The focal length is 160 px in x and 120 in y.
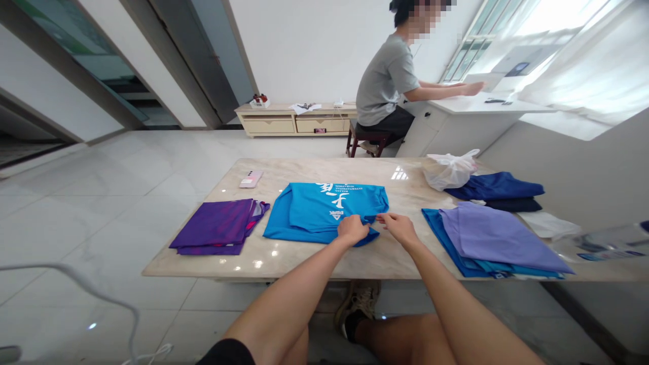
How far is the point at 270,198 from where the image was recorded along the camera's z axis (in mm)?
637

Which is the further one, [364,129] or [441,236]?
[364,129]

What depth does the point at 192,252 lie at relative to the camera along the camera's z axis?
0.466 meters

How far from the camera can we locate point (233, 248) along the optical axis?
0.476 meters

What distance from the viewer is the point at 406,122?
3.845 ft

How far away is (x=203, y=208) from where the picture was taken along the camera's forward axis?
0.590 m

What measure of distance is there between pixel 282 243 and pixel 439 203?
616 millimetres

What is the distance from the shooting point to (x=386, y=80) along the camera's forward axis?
93.0cm

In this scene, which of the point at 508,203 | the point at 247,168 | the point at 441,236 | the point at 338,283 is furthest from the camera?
the point at 338,283

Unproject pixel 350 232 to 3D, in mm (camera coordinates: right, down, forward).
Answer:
(72, 163, 390)

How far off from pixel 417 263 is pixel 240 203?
1.968 ft

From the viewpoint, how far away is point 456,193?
63.7 cm

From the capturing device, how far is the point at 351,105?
1.821m

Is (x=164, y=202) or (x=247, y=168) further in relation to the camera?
(x=164, y=202)

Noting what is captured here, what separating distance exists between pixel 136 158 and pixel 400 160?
259.2cm

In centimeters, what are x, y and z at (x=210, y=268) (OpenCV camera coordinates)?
(-31.2, 32.1, 44.4)

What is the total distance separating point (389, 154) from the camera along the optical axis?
4.534ft

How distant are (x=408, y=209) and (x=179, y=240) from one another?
0.772 metres

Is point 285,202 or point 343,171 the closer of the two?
point 285,202

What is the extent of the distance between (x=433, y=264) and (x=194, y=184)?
6.156 ft

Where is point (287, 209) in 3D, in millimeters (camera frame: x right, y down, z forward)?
(-127, 130, 580)

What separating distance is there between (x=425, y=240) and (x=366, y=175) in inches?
16.01

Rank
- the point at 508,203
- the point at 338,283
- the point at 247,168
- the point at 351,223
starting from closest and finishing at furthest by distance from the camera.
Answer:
the point at 351,223 → the point at 508,203 → the point at 247,168 → the point at 338,283
